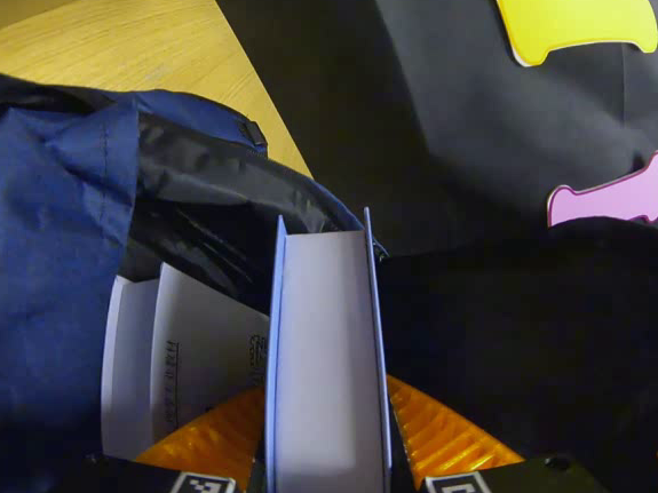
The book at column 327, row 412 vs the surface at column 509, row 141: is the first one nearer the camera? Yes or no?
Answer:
Yes.
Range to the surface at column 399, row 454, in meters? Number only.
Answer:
0.088
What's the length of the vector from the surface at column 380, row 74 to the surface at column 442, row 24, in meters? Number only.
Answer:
0.109
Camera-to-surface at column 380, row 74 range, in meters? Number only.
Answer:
0.394
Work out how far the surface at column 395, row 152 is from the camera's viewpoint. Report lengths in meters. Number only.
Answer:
0.475
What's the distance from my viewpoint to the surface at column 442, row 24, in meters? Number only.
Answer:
0.339
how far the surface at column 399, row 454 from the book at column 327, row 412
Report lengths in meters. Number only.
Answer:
0.028
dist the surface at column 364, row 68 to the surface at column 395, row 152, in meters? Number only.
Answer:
0.141
